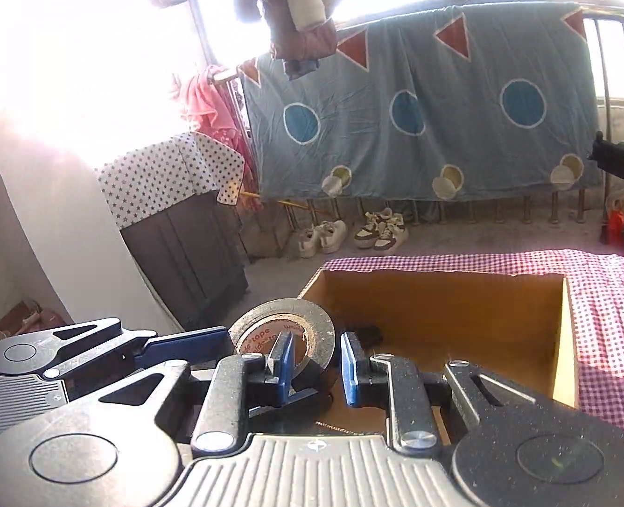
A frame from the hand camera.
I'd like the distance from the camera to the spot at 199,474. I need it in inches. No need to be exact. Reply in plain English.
The distance from the camera to the spot at 199,474 is 2 in.
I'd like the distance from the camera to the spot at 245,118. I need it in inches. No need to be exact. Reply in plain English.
The distance from the camera to the spot at 245,118 is 69 in.
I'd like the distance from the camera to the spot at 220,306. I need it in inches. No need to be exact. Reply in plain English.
The distance from the camera to the spot at 220,306 is 55 in.
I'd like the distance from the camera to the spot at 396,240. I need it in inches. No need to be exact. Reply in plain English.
The distance from the camera to the spot at 396,240 is 60 in.
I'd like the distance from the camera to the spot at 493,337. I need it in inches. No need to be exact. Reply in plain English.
The distance from the camera to the spot at 493,337 is 14 in.
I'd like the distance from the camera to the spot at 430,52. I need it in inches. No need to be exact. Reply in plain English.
The distance from the camera to the spot at 430,52 is 47 in.
